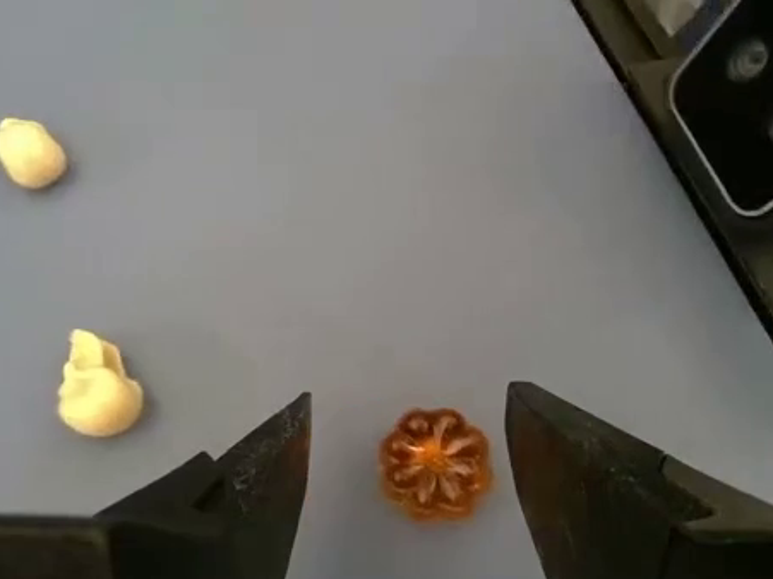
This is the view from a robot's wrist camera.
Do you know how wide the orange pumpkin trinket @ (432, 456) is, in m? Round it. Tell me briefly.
In reality, the orange pumpkin trinket @ (432, 456) is 0.02m wide.
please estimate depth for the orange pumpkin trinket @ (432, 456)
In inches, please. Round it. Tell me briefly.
Along the camera's viewing axis, the orange pumpkin trinket @ (432, 456) is 4in out.
